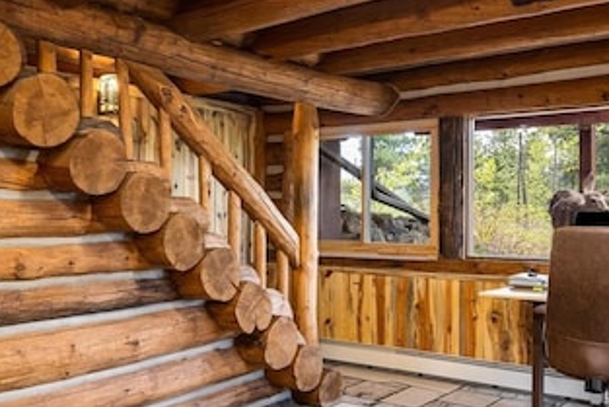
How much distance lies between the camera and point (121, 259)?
145 inches

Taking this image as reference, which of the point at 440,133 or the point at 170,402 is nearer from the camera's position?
the point at 170,402

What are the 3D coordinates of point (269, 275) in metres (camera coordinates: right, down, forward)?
(-0.32, 0.66, 6.24)

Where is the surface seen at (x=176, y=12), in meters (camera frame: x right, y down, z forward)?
(-0.75, -1.11, 4.03)

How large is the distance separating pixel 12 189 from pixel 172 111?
1.06m

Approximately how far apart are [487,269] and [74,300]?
10.9 ft

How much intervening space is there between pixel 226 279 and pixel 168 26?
149 cm

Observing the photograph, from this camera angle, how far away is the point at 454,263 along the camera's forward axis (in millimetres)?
5669

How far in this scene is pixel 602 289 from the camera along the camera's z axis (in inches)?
145

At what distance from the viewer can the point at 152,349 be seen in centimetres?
383

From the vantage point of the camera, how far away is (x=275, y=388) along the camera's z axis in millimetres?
4696

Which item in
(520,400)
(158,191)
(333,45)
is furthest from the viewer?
(520,400)

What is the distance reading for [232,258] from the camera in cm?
394

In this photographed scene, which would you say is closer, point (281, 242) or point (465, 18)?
point (465, 18)

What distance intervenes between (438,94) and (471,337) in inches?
78.4

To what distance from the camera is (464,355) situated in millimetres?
5541

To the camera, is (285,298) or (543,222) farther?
(543,222)

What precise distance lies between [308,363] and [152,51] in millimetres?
2232

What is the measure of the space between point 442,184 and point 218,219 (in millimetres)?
1974

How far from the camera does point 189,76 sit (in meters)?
4.21

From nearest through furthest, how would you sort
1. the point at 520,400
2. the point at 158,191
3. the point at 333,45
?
the point at 158,191 < the point at 333,45 < the point at 520,400

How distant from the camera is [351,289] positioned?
6154 mm

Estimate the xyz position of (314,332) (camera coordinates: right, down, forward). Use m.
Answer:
(0.07, 0.96, 5.11)
